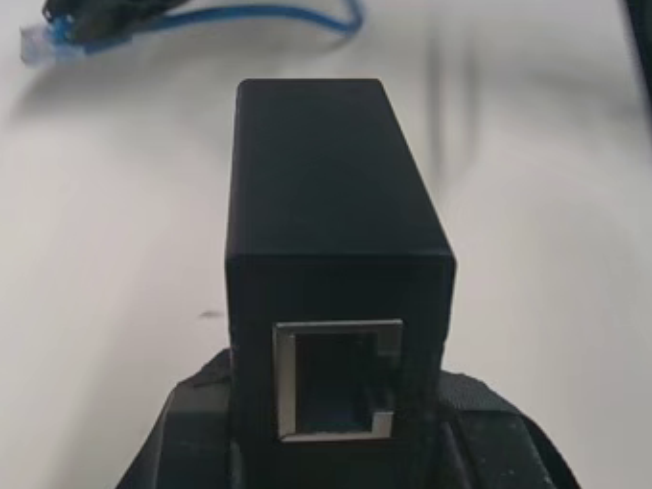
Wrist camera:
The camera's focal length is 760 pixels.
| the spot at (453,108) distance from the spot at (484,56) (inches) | 2.4 |
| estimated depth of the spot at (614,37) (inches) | 17.6 |
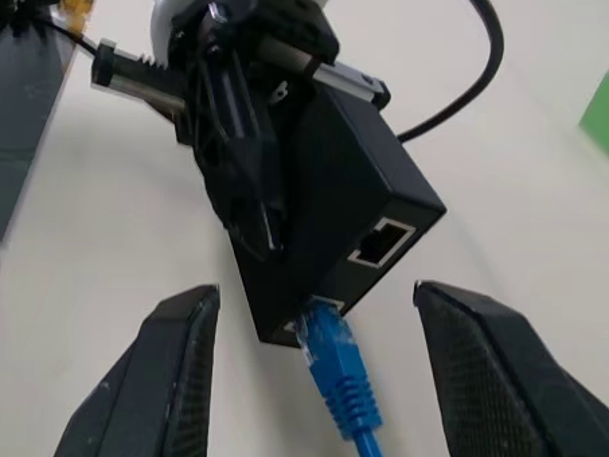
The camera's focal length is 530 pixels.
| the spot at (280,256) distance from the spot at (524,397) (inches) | 3.2 |
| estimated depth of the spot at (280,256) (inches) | 5.5 |
